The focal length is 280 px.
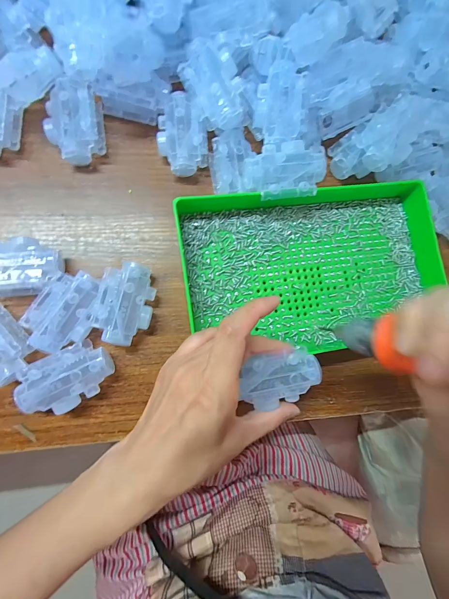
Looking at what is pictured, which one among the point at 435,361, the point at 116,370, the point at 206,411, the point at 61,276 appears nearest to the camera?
the point at 435,361

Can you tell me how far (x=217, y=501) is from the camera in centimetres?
32.1

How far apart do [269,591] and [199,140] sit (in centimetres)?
42.4

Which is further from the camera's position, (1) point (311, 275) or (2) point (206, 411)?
(1) point (311, 275)

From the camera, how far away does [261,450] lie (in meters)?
0.345

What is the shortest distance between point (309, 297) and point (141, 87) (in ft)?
0.812

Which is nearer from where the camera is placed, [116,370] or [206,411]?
[206,411]

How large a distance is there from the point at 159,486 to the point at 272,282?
184 mm

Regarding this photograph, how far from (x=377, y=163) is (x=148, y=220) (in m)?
0.229

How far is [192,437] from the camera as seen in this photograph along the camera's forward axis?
0.167 meters

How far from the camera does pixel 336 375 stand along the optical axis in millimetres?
278

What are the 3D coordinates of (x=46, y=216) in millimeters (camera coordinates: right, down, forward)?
(-162, -76, 255)

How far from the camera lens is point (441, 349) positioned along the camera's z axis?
11.8cm

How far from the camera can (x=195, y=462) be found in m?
0.174

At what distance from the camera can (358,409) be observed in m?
0.277

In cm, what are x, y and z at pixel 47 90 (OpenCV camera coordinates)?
(-15.4, -18.2, 24.4)

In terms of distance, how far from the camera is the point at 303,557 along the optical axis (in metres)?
0.294

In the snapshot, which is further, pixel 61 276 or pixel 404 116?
pixel 404 116

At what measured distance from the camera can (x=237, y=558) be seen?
287mm

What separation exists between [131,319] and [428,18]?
16.01 inches

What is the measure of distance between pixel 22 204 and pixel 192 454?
0.840ft

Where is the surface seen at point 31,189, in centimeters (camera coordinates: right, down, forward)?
(-17.6, -10.0, 25.4)

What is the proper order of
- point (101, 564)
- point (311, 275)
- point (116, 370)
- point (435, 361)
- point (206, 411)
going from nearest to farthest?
point (435, 361) < point (206, 411) < point (116, 370) < point (311, 275) < point (101, 564)
